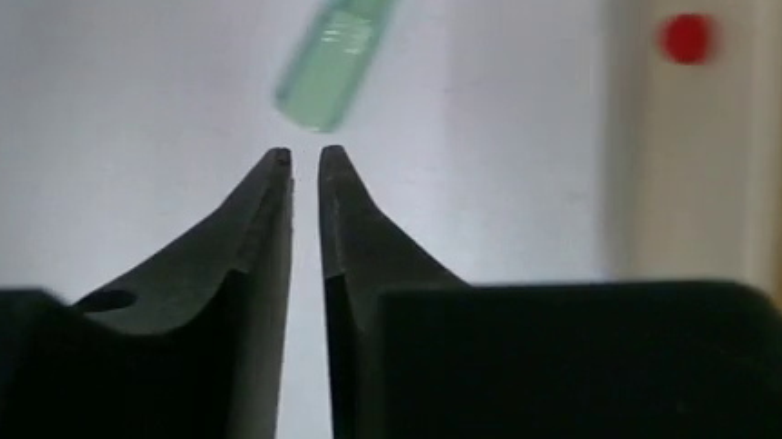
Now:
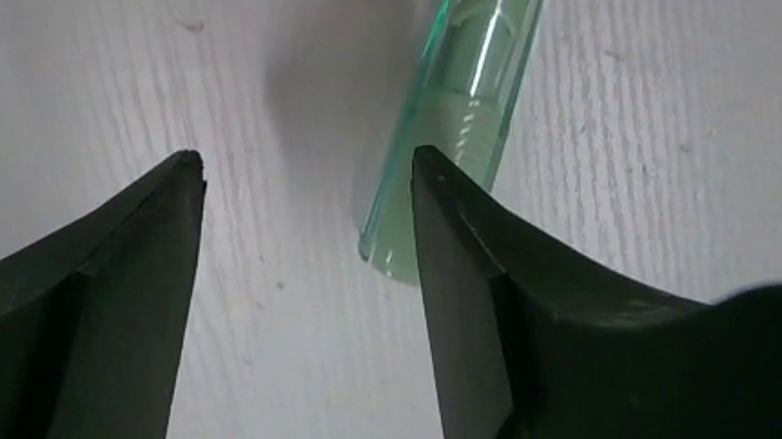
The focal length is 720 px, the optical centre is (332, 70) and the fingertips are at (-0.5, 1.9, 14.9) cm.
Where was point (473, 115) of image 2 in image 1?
[361, 28]
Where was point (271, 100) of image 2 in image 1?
[242, 4]
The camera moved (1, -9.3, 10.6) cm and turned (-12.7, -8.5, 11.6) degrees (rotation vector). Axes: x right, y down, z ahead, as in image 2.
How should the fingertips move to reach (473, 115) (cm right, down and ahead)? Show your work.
In image 1: (361, 28)
Lens distortion: small
Corrected for the turn = (361, 28) rotated by (12.7, 8.5, -11.6) degrees = (446, -155)
Parallax in y = -155 − 115 = -270 px
Pixels from centre = -155 − 70 = -225 px
Depth = (focal length × move down − pixels from centre × move ahead) / parallax = (720 × (-9.3) − (-225) × 10.6) / (-270) = (-6696 − (-2385)) / (-270) = -4311 / (-270) = 16.0 cm
Right of the camera = (x − centre x) × depth / focal length = (473 − 332) × 16.0 / 720 = 3.1 cm
Down from the camera = (y − centre y) × depth / focal length = (115 − 70) × 16.0 / 720 = 1.0 cm
From the fingertips = (right, down, depth) − fingertips = (3.1, 1.0, 16.0) − (-0.5, 1.9, 14.9) = (3.6, -0.9, 1.1) cm
Would the fingertips close on that exact spot? maybe
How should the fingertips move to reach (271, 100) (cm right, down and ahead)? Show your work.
In image 1: (242, 4)
Lens distortion: small
Corrected for the turn = (242, 4) rotated by (12.7, 8.5, -11.6) degrees = (319, -151)
Parallax in y = -151 − 100 = -251 px
Pixels from centre = -151 − 70 = -221 px
Depth = (focal length × move down − pixels from centre × move ahead) / parallax = (720 × (-9.3) − (-221) × 10.6) / (-251) = (-6696 − (-2342.6)) / (-251) = -4353.4 / (-251) = 17.3 cm
Right of the camera = (x − centre x) × depth / focal length = (271 − 332) × 17.3 / 720 = -1.5 cm
Down from the camera = (y − centre y) × depth / focal length = (100 − 70) × 17.3 / 720 = 0.7 cm
From the fingertips = (right, down, depth) − fingertips = (-1.5, 0.7, 17.3) − (-0.5, 1.9, 14.9) = (-1.0, -1.2, 2.4) cm
Would the fingertips close on that exact spot? no
